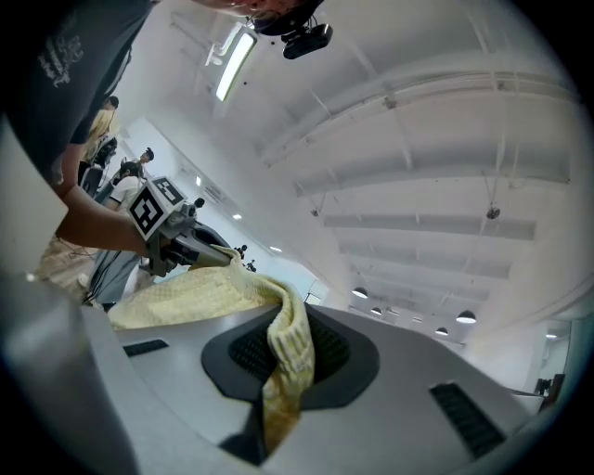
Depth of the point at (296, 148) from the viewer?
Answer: Roughly 2.34 metres.
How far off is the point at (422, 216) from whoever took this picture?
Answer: Roughly 2.52 metres.
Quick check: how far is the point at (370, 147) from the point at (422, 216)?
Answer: Roughly 1.98 metres.
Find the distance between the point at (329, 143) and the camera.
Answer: Roughly 2.24 metres.
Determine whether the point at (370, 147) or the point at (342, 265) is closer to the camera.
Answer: The point at (370, 147).
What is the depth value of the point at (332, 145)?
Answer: Roughly 2.26 metres.
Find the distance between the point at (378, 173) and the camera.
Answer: Roughly 2.33 metres.
